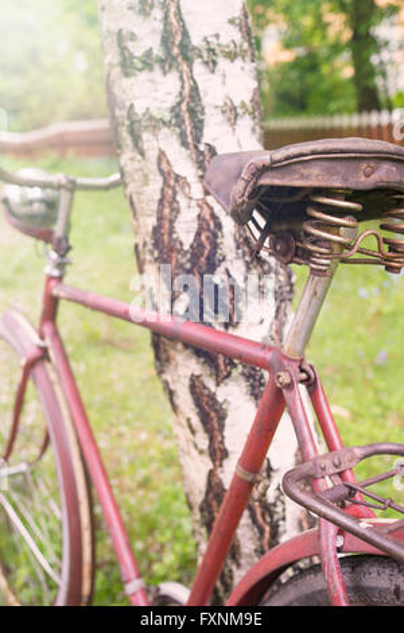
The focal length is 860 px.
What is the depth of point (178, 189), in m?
1.149
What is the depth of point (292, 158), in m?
0.807
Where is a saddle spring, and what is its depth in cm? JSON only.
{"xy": [327, 229], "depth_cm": 86.3}
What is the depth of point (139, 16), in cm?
109.8
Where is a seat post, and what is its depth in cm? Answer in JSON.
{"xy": [311, 303], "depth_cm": 94.1}
